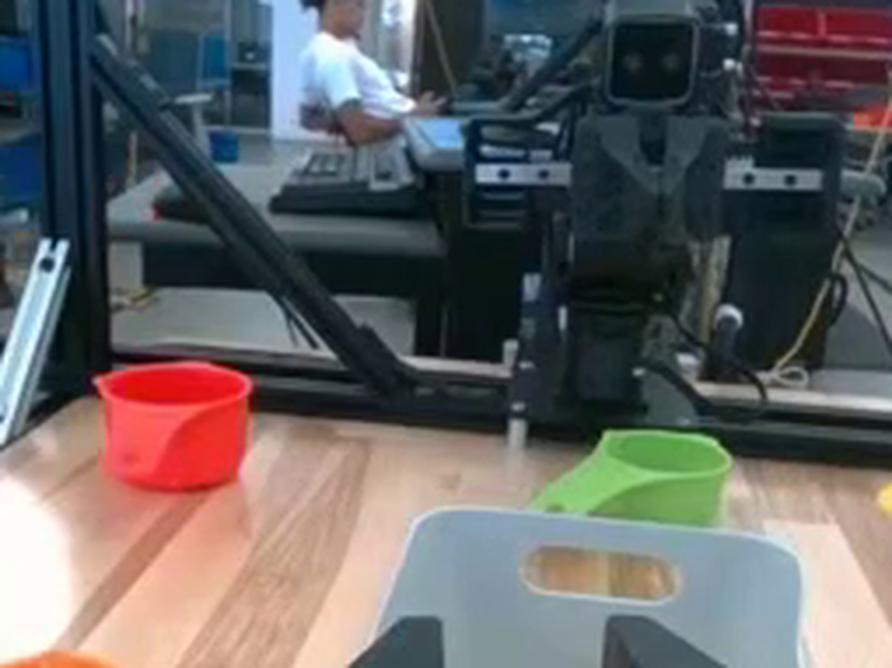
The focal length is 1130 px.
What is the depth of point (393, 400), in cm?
78.0
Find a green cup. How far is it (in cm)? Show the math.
Location: (634, 477)
Endpoints: (571, 468), (724, 482)
Apparent size = sqrt((724 - 571)^2 + (482 - 468)^2) = 154 px
Physical size: about 8.4 cm
Distance from the camera = focal length * physical size / apparent size = 1130 * 8.4 / 154 = 61.6 cm
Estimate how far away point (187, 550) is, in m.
0.571
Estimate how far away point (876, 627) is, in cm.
53.6
